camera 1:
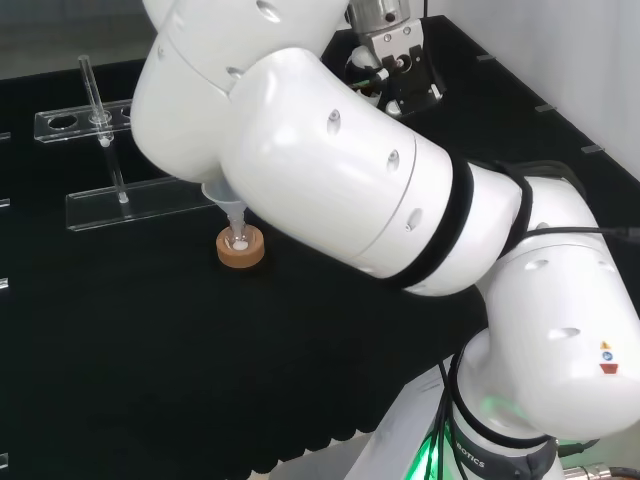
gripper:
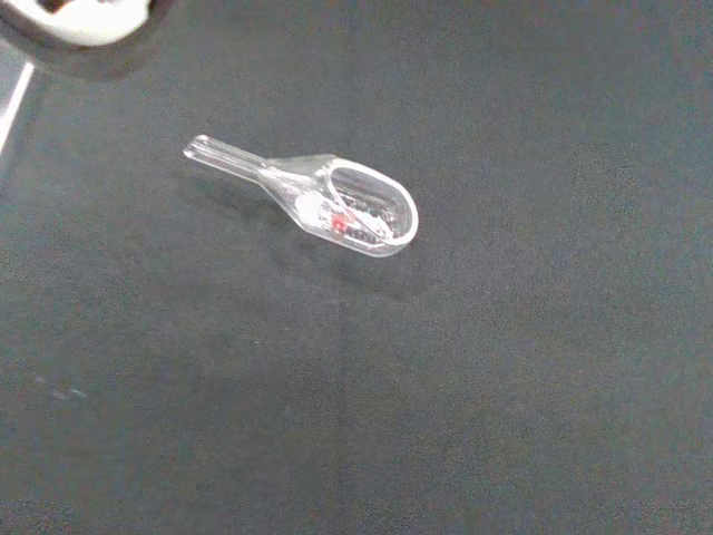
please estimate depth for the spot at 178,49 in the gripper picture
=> approx. 14.0 inches
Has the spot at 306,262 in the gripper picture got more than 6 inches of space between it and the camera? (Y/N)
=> Y
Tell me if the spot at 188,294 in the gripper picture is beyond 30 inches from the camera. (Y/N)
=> N
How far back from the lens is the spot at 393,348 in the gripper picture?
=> approx. 11.6 inches
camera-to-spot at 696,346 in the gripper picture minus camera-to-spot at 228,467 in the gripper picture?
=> approx. 3.3 inches
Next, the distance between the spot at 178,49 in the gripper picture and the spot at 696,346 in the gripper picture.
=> approx. 11.9 inches
